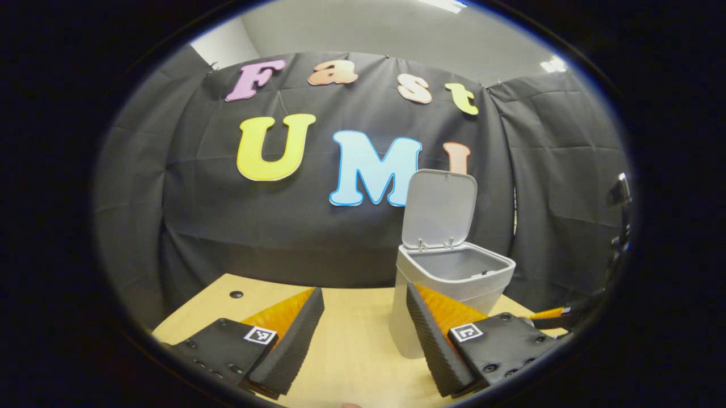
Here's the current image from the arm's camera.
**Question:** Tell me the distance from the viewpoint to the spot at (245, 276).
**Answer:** 65.2 cm.

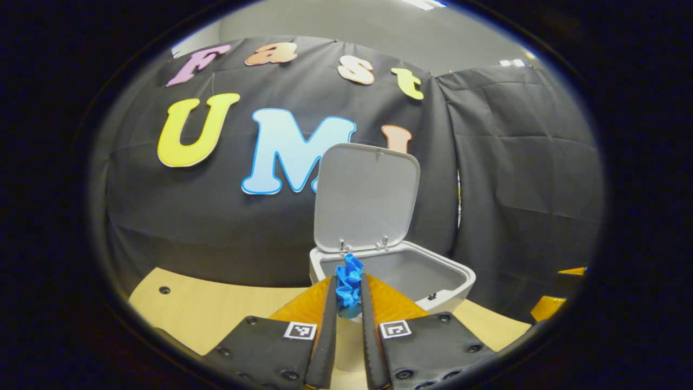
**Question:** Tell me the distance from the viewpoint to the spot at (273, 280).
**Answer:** 53.3 cm.

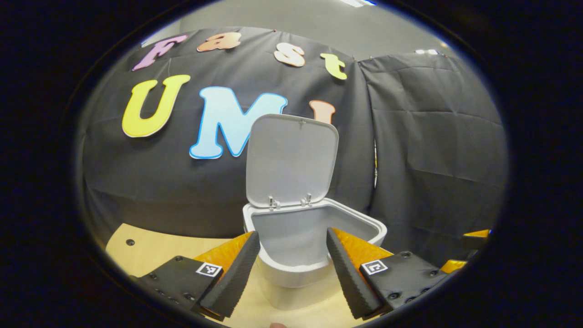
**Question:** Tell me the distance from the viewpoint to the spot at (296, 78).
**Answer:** 68.8 cm.

